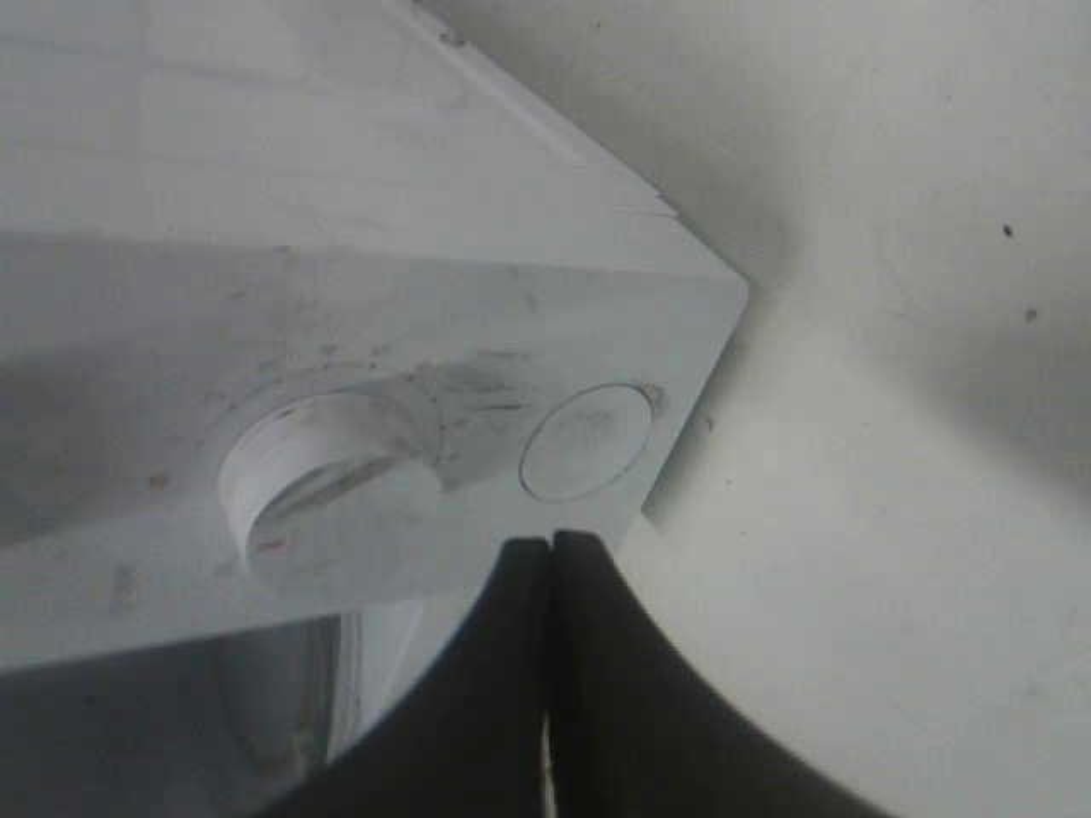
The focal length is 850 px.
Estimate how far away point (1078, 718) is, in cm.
15.8
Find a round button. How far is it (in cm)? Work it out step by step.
Position in the image: (588, 442)
Edge pixels: (535, 495), (640, 390)
Apparent span = √((640 − 535)² + (495 − 390)²) = 148 px
Actual span ≈ 3.5 cm
Distance = focal length × actual span ÷ apparent span = 850 × 3.5 ÷ 148 = 20.1 cm
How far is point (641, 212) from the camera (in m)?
0.211
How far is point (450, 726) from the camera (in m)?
0.072
